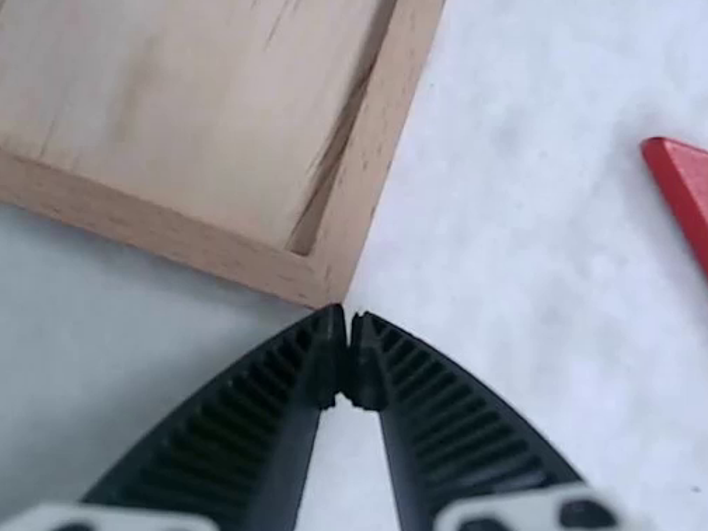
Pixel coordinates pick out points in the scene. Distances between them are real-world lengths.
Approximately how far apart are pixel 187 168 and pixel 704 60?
12.8cm

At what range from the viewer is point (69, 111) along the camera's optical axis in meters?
0.133

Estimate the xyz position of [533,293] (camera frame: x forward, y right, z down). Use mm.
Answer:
(148, 42, 6)

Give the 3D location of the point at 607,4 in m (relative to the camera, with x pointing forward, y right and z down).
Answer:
(0.152, 0.062, -0.064)

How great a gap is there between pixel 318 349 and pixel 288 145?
0.158 ft

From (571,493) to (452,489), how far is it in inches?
0.58

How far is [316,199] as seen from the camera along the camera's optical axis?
139 millimetres

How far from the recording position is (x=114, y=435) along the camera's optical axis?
0.441ft

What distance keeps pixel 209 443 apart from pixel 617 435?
99mm

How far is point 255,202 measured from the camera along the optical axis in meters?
0.138

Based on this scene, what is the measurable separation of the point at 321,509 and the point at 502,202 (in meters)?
0.079

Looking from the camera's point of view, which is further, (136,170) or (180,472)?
(136,170)

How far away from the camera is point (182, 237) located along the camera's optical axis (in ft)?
0.444

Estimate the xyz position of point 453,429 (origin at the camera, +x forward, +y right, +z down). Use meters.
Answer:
(0.095, 0.015, 0.024)

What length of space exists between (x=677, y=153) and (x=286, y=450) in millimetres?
107

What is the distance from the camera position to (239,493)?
8.8 cm

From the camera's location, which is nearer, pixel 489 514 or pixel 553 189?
pixel 489 514

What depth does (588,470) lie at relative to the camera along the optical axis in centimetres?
14.8

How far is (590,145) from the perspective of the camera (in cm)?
15.1

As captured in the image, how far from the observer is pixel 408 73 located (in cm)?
14.4

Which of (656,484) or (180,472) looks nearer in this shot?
(180,472)
